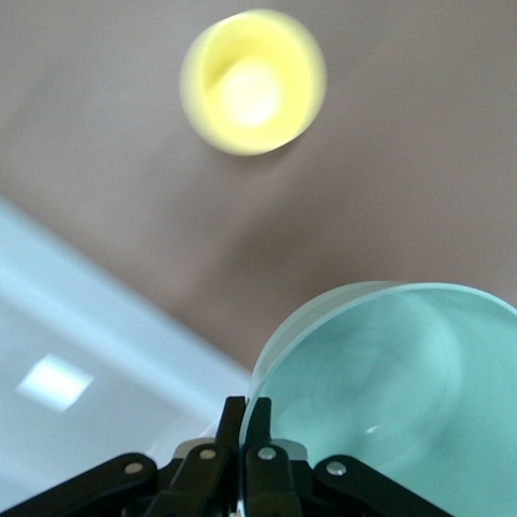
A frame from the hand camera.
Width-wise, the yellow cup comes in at 11.1 cm.
